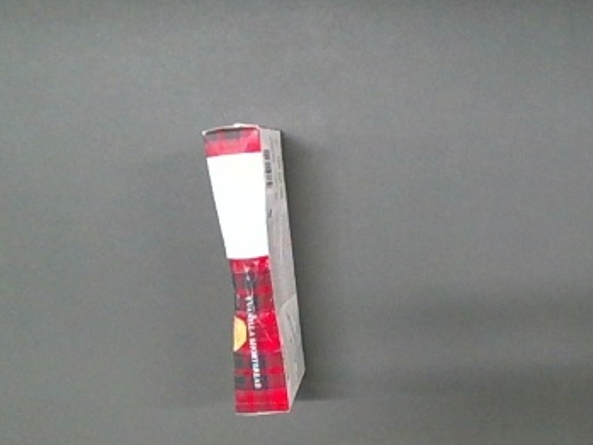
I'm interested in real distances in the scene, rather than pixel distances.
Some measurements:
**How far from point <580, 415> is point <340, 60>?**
Approximately 35 cm

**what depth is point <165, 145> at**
Approximately 53 cm

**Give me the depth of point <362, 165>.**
Approximately 52 cm

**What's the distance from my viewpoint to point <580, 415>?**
Approximately 52 cm

